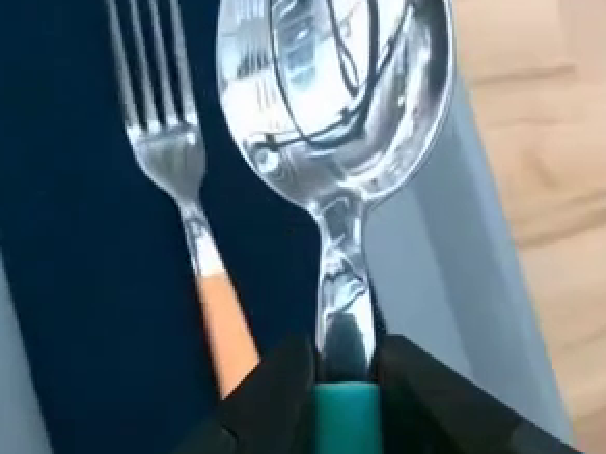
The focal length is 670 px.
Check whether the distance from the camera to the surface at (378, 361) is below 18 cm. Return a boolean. True
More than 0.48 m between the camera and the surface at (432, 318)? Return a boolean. False
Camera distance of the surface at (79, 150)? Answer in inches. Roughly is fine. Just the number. 8
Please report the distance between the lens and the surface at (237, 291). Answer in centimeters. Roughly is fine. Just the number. 23
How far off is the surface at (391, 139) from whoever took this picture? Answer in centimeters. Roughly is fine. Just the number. 12
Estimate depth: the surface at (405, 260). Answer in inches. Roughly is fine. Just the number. 10
